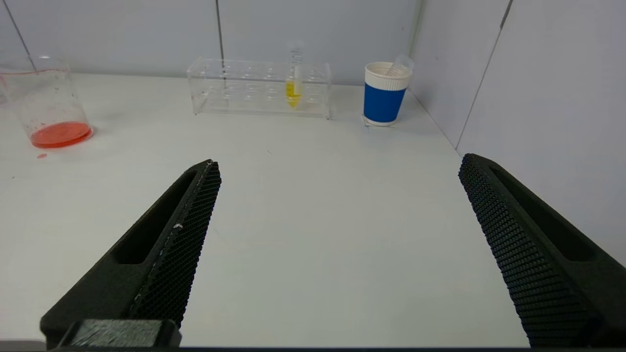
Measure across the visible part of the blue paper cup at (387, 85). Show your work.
True size: about 11.2 cm
Edges: (386, 125), (388, 62)
Size in the image = sqrt((388 - 386)^2 + (125 - 62)^2) = 63 px
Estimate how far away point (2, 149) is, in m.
0.43
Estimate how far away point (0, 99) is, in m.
0.55
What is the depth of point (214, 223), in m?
0.34
